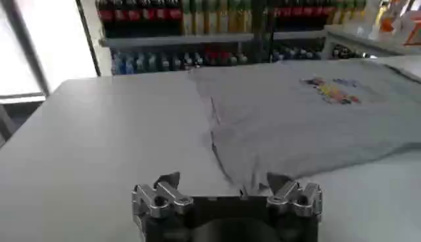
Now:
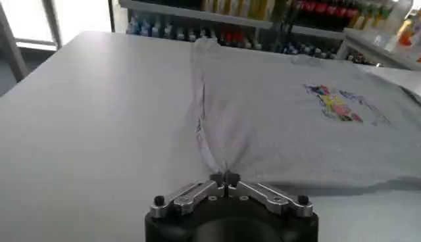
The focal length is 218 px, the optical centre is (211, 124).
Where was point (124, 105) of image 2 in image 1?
[116, 158]
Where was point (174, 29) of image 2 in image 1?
[159, 58]
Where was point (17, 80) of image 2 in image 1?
[5, 138]
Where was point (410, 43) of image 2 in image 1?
[392, 28]
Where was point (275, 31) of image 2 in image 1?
[258, 42]
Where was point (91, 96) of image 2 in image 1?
[78, 155]
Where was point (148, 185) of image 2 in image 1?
out of view
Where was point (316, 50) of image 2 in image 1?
[301, 51]
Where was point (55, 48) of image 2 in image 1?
[43, 98]
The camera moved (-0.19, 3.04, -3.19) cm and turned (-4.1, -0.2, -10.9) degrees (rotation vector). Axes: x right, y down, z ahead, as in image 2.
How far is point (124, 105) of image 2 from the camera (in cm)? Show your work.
Same point in image 1: (116, 158)
Lens distortion: small
Without the rotation = (116, 158) rotated by (4.1, 0.2, 10.9) degrees = (114, 124)
Parallax in y = 124 − 105 = 19 px
Pixels from centre = 124 − 124 = 0 px
Depth = (focal length × move down − pixels from centre × move ahead) ÷ parallax = (218 × 3.04 − 0 × (-3.19)) ÷ 19 = (662.72 − 0) ÷ 19 = 662.72 ÷ 19 = 34.9 cm
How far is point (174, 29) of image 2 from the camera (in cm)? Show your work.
Same point in image 1: (159, 58)
Lens distortion: small
Without the rotation = (159, 58) rotated by (4.1, 0.2, 10.9) degrees = (174, 32)
Parallax in y = 32 − 29 = 3 px, too small to triangulate
Depth ≈ 136.5 cm
